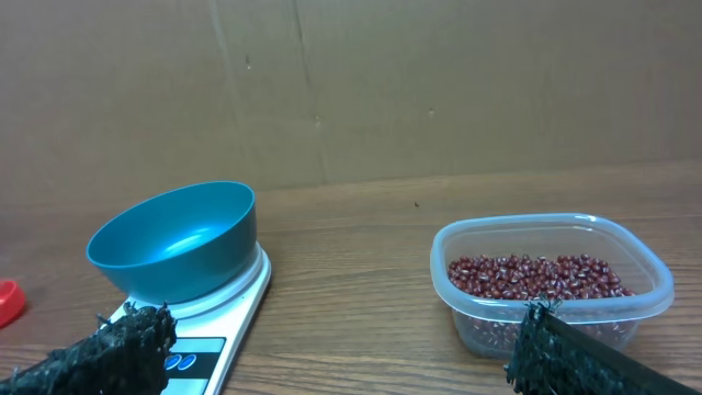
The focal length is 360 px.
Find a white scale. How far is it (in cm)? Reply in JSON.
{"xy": [213, 317], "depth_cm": 34.1}
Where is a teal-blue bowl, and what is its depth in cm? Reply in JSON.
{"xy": [201, 218], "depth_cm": 44.3}
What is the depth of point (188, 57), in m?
0.59
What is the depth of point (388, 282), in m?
0.39
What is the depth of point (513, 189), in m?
0.53
